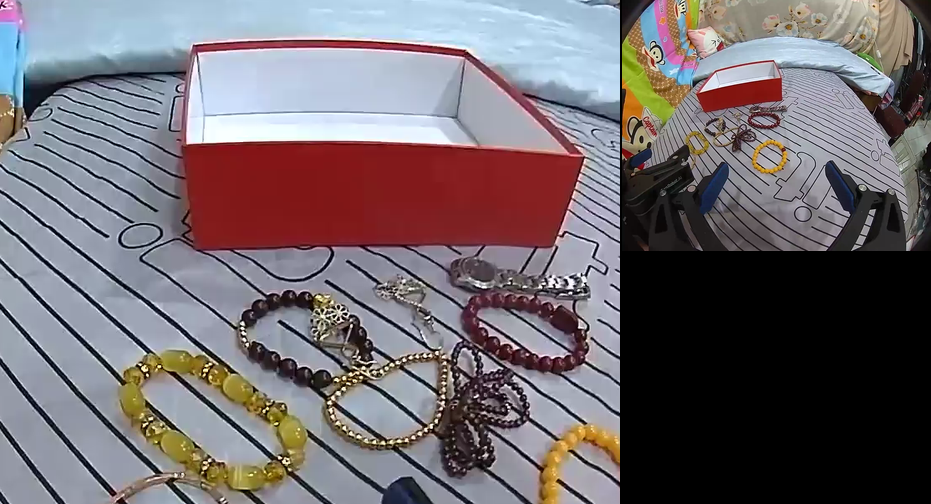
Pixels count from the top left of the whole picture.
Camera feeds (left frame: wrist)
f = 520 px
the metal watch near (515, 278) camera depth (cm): 27.8
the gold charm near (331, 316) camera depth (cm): 24.3
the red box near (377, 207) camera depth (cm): 27.4
